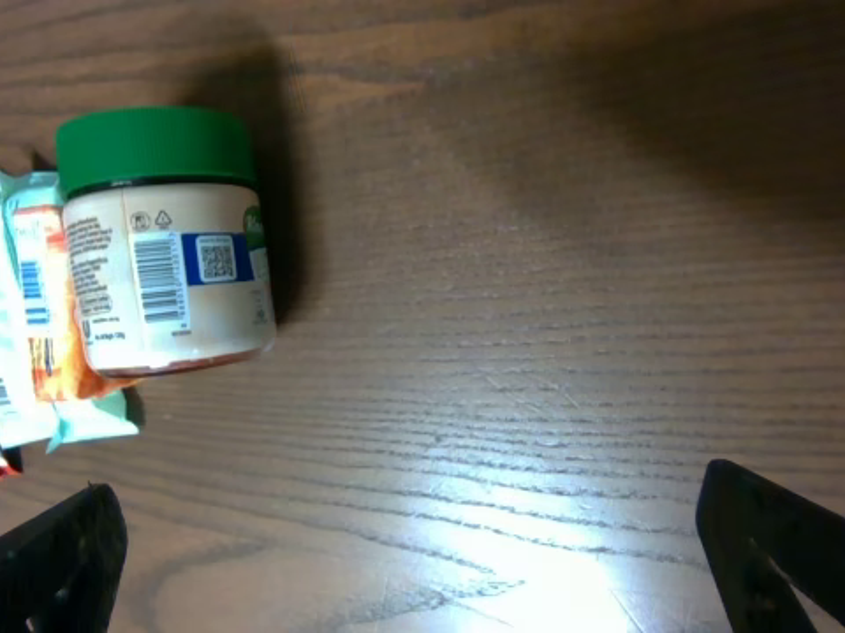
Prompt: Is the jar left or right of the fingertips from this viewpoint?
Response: Left.

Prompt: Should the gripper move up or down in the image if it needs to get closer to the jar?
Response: Up.

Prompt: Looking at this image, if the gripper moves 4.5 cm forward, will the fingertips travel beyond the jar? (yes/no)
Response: No.

